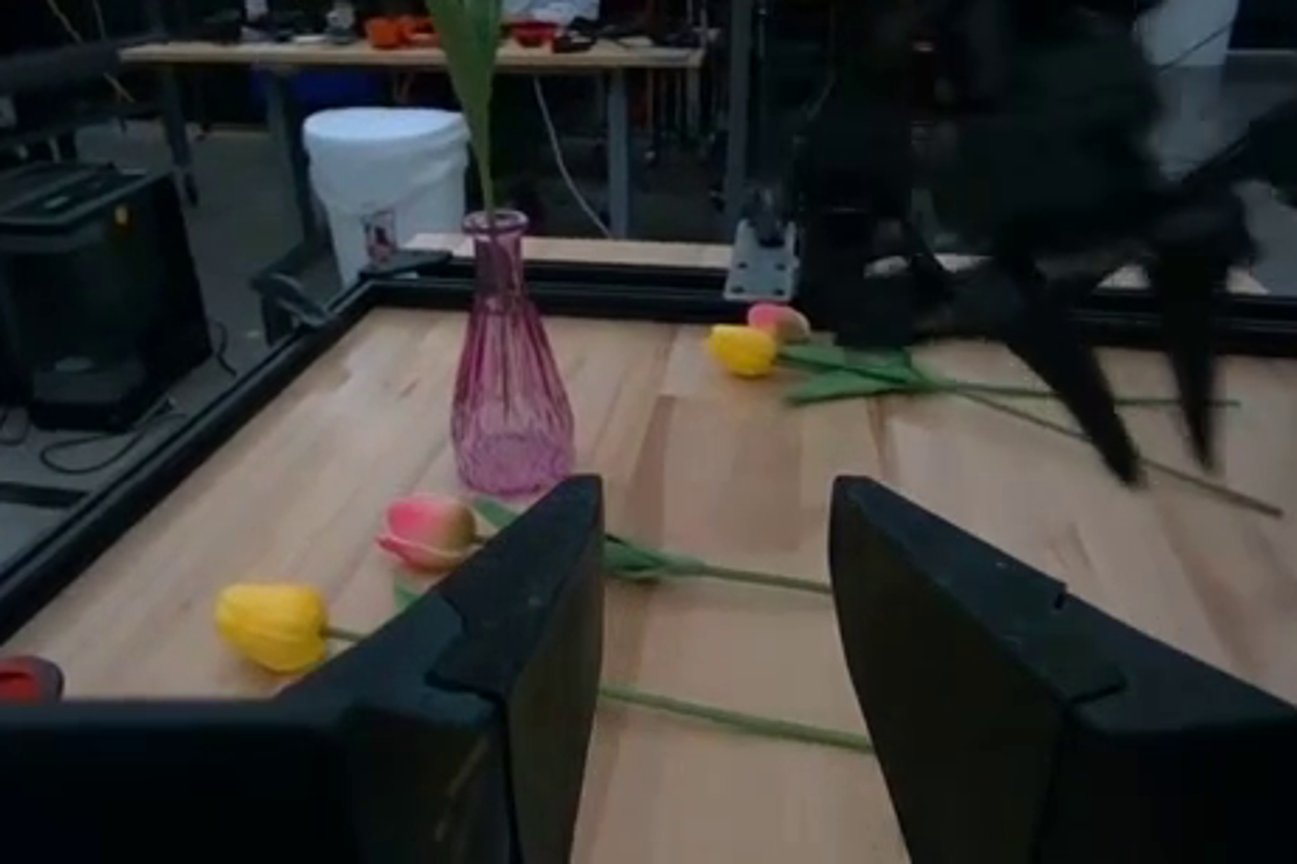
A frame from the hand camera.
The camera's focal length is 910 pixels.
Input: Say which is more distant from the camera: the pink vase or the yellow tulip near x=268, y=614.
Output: the pink vase
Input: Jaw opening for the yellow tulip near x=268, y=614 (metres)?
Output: 0.044 m
